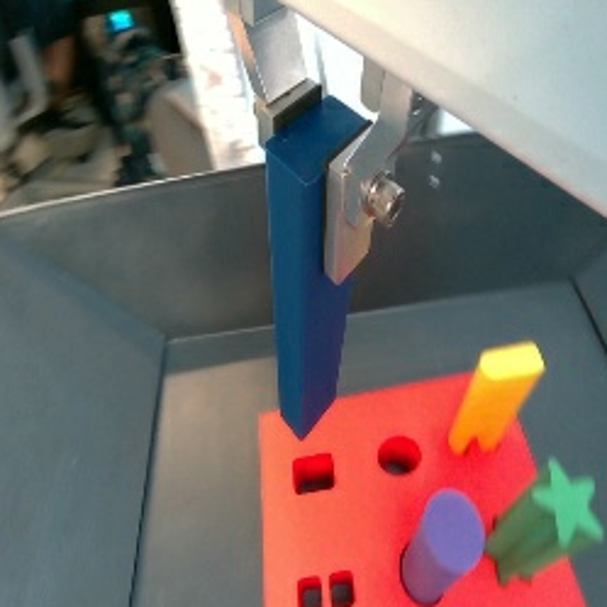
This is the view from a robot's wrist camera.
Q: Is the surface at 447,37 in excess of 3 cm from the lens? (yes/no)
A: yes
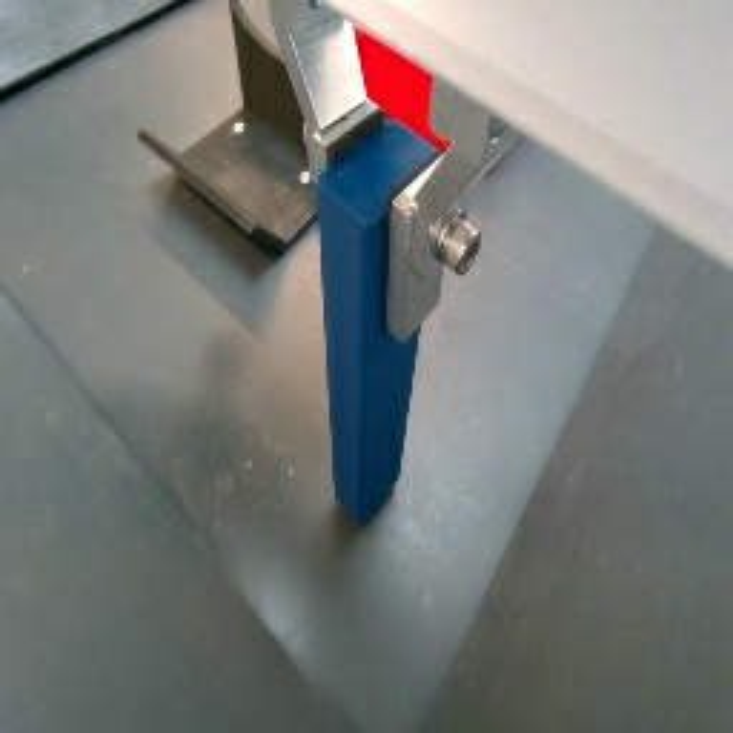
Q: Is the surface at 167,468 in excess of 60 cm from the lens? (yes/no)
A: no
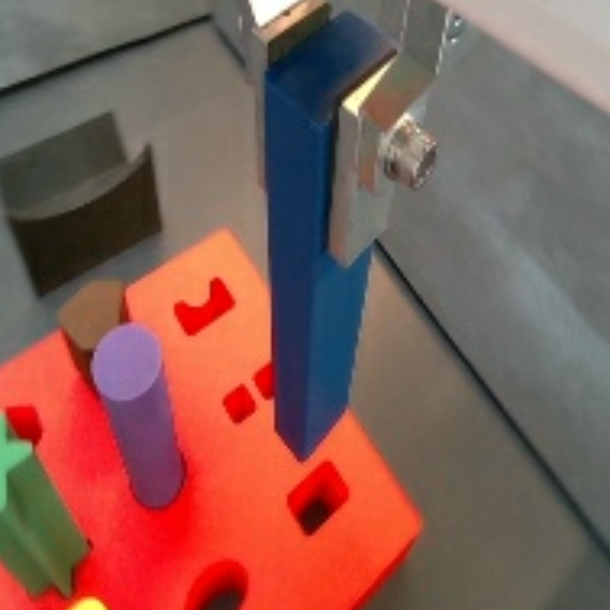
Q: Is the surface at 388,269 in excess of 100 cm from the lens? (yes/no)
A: no
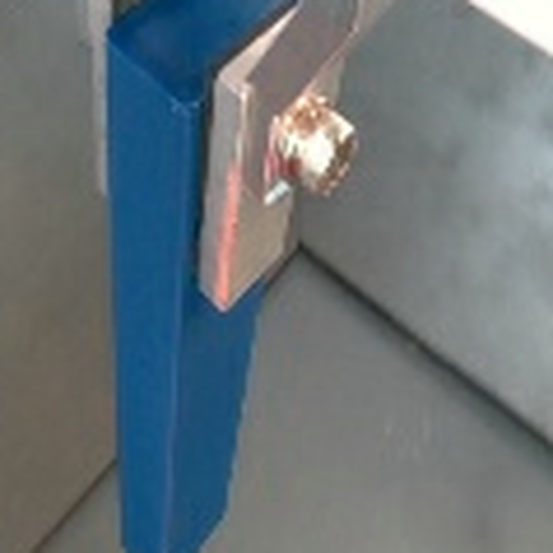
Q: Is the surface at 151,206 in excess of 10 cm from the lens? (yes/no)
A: yes
